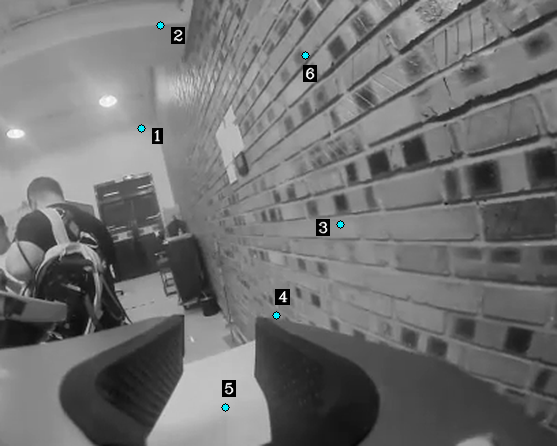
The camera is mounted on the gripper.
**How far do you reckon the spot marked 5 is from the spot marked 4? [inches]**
23.0 inches

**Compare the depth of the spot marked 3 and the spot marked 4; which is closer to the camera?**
the spot marked 3

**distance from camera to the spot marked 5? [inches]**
16.7 inches

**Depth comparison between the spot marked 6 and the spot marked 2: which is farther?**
the spot marked 2

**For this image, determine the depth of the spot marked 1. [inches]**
168.0 inches

